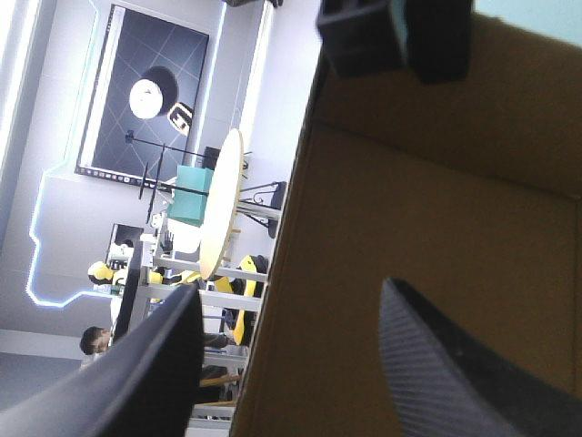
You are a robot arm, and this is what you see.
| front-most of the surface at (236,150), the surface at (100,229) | The surface at (236,150) |
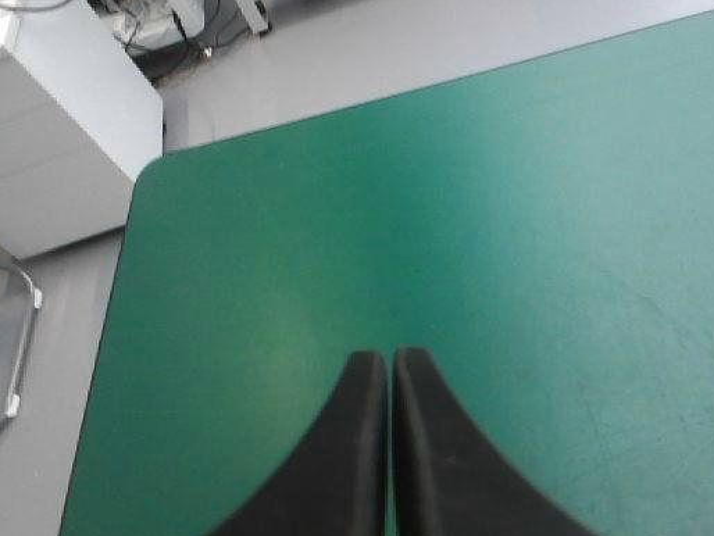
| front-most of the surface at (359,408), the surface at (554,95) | The surface at (359,408) |
